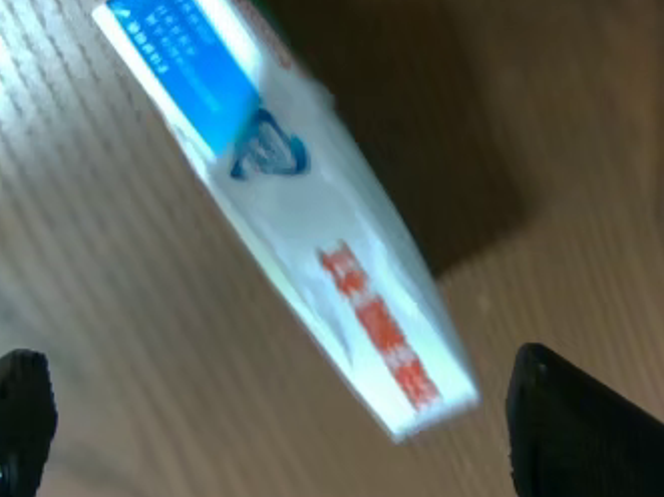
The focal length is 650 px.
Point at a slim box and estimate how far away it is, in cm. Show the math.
Pixel: (269, 149)
Endpoints: (240, 235), (360, 155)
Span in the image = √((360 − 240)² + (235 − 155)²) = 144 px
Physical span ≈ 3.0 cm
Distance from the camera = focal length × physical span / span in the image = 650 × 3.0 / 144 = 13.5 cm
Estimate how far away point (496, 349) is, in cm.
20.6
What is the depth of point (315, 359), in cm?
20.6
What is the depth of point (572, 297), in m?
0.198
